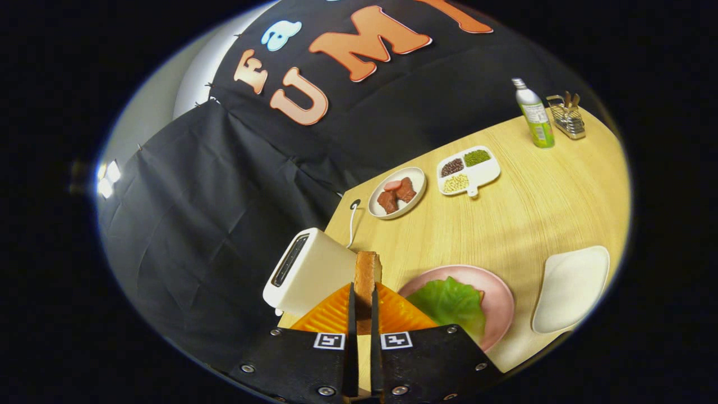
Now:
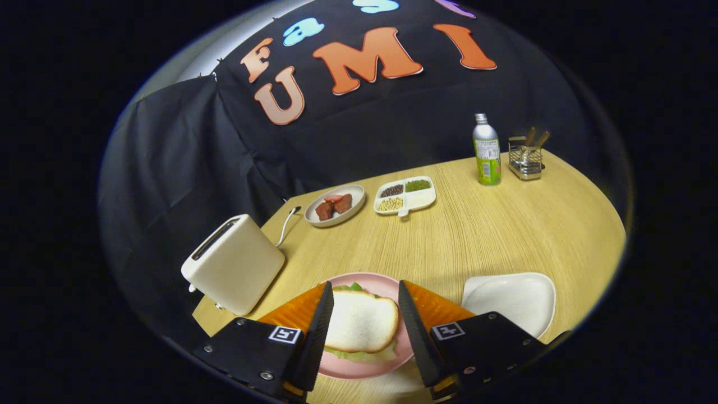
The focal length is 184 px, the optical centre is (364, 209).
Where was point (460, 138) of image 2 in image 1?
[500, 100]
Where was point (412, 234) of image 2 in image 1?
[486, 213]
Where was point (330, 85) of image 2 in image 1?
[346, 74]
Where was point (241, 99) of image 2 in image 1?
[257, 112]
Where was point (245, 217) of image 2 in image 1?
[316, 232]
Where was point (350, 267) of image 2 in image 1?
[431, 258]
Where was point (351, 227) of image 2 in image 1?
[421, 214]
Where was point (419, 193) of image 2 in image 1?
[481, 166]
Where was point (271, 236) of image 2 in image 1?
[338, 237]
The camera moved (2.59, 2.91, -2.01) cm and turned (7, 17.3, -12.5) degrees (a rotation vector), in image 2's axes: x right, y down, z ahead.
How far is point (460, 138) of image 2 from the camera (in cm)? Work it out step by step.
Match in image 1: (500, 100)
Lens distortion: too large to triangulate
Depth by eye ≈ 55.9 cm
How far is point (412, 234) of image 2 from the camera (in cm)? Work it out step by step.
Match in image 1: (486, 213)
Lens distortion: too large to triangulate
Depth by eye ≈ 34.5 cm
